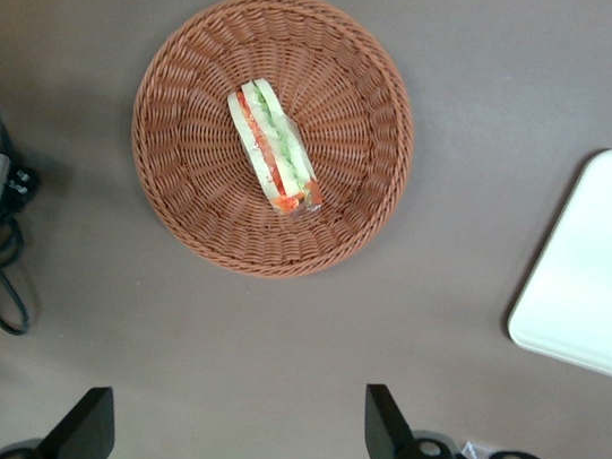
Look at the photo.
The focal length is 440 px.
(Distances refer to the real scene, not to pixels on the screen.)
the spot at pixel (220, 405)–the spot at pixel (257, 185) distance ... 31.9 cm
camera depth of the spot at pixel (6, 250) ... 54.3 cm
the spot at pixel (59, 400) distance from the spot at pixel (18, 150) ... 34.8 cm
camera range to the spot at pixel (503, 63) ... 48.1 cm
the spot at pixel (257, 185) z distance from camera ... 50.7 cm
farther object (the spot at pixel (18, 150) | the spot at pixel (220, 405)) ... the spot at pixel (220, 405)
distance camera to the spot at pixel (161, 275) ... 55.8 cm
